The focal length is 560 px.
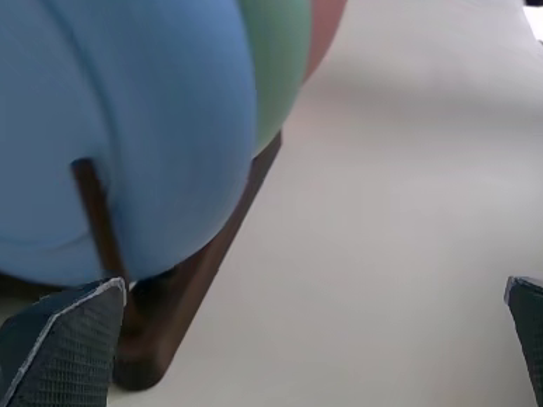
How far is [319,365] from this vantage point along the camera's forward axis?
219 millimetres

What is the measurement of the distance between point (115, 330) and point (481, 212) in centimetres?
24.9

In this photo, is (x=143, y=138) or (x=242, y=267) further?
(x=242, y=267)

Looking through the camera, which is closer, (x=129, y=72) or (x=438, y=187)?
(x=129, y=72)

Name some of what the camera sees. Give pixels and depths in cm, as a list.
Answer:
- blue plate (25, 94): 17.4 cm

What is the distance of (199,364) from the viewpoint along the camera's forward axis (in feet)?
0.728

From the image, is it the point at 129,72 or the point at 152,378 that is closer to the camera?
the point at 129,72

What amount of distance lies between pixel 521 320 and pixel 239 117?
117 millimetres

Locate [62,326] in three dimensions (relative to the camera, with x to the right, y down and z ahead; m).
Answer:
(-0.029, 0.017, 0.074)

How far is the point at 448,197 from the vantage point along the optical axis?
313mm

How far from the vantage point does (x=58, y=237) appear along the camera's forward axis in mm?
218

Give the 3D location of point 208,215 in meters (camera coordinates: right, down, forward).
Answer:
(-0.024, 0.005, 0.210)

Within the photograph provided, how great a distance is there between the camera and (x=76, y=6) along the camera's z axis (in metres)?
0.153

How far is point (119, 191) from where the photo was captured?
0.623 feet

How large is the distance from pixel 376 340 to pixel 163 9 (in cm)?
15.1

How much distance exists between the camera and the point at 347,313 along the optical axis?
24.2cm

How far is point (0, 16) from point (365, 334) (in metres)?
0.175

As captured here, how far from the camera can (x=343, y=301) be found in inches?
9.78
